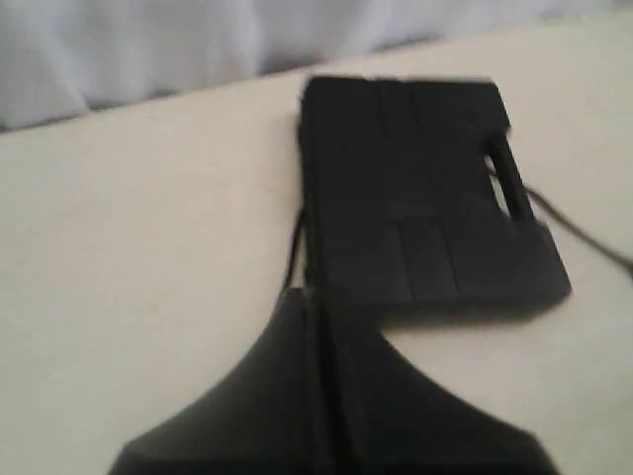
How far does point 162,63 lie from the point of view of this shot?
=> 52.4cm
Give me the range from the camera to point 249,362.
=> 8.2cm
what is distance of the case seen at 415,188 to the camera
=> 43.1cm
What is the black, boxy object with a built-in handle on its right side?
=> It looks like a hard plastic carrying case.
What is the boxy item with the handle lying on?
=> It is lying on a pale, flat surface.
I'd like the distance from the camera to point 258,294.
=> 43.0cm
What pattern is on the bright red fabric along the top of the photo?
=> The fabric isn't red; it's whitish.
